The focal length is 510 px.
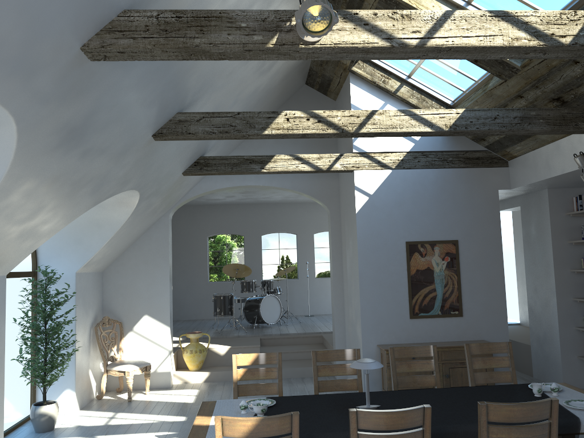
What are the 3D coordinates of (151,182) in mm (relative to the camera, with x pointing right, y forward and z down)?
(-1690, 6103, -437)

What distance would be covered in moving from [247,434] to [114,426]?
3.88 m

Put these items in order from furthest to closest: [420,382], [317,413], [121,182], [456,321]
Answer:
[456,321]
[121,182]
[420,382]
[317,413]

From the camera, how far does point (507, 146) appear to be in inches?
266

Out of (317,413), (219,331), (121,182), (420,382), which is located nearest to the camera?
(317,413)

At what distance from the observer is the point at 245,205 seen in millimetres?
13283

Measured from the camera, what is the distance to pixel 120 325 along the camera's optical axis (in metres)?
7.73

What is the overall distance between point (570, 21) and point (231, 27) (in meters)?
2.08

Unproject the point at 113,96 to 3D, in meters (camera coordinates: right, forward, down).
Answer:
(-1.29, 3.66, -0.89)

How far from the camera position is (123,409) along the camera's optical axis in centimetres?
664

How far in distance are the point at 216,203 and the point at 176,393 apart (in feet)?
20.5

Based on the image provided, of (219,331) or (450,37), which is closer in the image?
(450,37)

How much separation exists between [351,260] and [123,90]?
14.8ft

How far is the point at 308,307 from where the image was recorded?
12869 millimetres

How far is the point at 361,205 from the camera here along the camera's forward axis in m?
6.94

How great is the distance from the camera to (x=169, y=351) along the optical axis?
7817 millimetres

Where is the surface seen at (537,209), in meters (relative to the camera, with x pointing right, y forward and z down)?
(3.60, 7.41, -0.15)

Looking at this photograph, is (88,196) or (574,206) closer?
(88,196)

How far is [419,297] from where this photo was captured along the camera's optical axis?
6873 millimetres

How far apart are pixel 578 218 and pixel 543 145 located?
5.14 ft

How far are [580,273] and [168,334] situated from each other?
604 cm

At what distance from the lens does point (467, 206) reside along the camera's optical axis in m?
7.04

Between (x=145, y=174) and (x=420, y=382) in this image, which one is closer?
(x=420, y=382)
